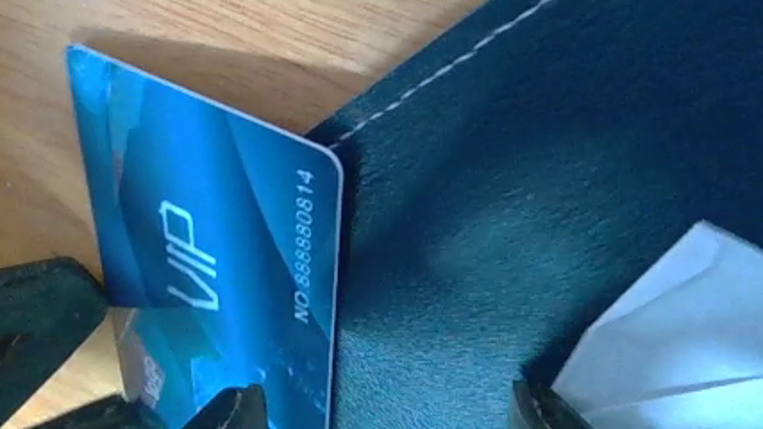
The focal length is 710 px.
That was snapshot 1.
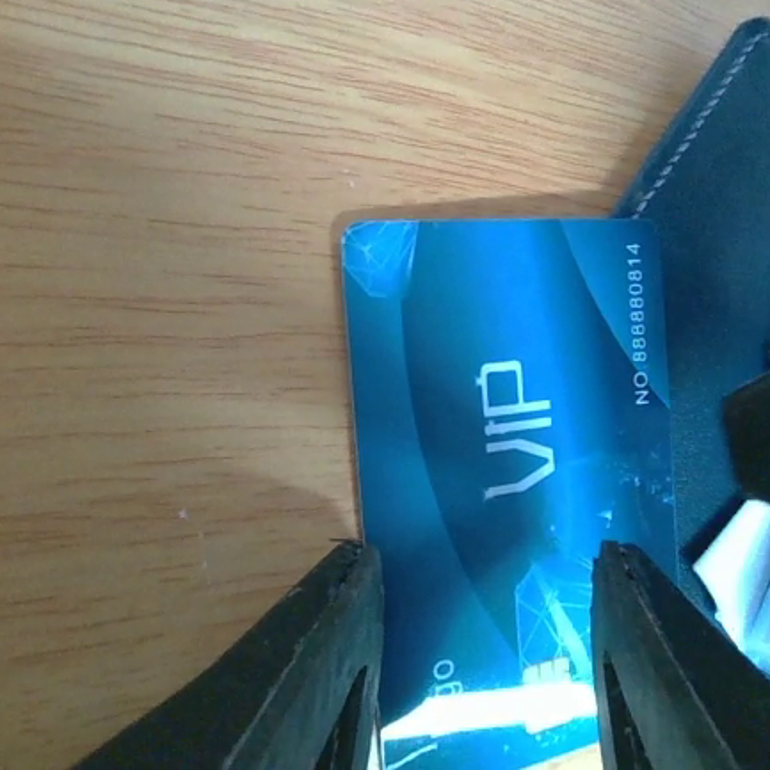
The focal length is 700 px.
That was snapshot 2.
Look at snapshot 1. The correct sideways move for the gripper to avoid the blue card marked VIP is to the right.
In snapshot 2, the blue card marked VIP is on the right.
